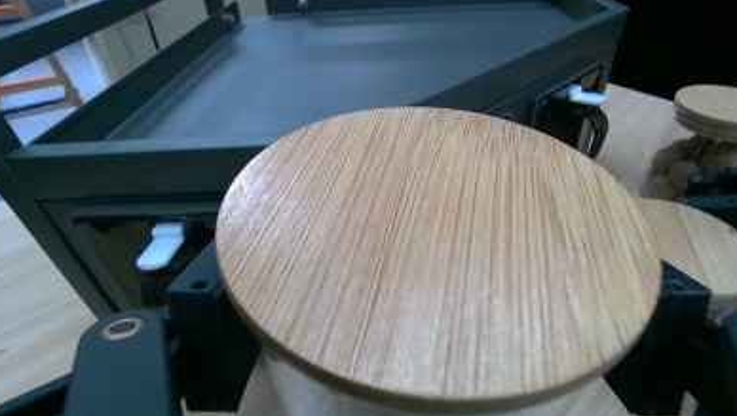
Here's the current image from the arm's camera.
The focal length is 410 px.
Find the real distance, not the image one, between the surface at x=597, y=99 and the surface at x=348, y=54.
15.5 cm
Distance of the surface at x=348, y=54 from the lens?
27.5 cm
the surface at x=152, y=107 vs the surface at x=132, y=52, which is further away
the surface at x=132, y=52
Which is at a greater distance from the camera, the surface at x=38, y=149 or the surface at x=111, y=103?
the surface at x=111, y=103
